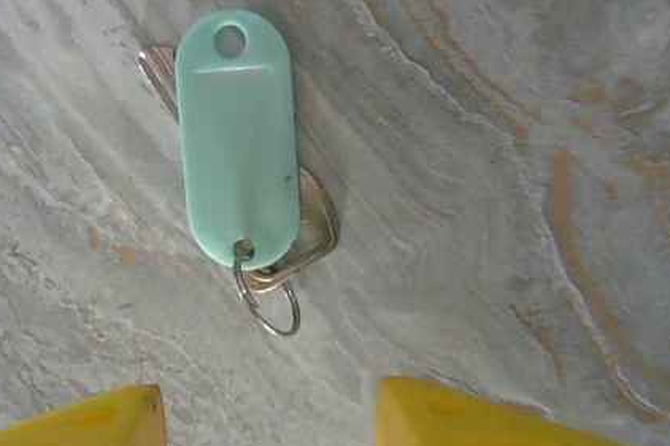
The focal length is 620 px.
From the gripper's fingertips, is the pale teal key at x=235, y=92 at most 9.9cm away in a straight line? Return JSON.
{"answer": true}

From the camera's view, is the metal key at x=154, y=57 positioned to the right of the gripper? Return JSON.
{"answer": false}

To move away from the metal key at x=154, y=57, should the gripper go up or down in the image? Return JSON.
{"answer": "down"}

